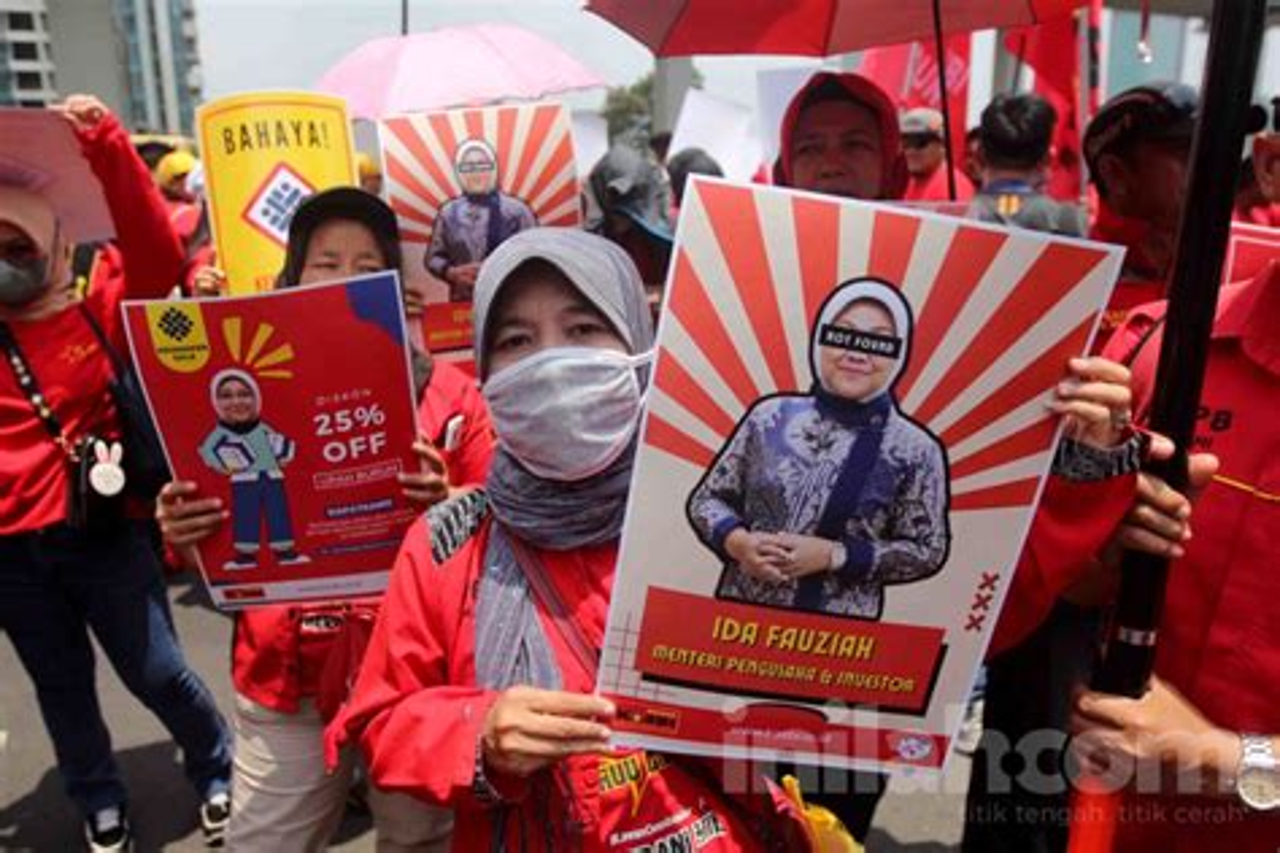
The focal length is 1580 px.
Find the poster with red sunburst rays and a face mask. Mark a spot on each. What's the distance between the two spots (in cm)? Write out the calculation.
Poster with red sunburst rays: pixel (838, 471), depth ≈ 147.9 cm
Face mask: pixel (568, 408), depth ≈ 159.9 cm
Difference in the image plane ≈ 26.5 cm
Depth difference = 159.9 - 147.9 = 12.0 cm
Distance = sqrt(difference in the image plane^2 + depth difference^2) = sqrt(26.5^2 + 12.0^2) = 29.1 cm
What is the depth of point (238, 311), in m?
1.838
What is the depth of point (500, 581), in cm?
162.3
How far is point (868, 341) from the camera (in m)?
1.453
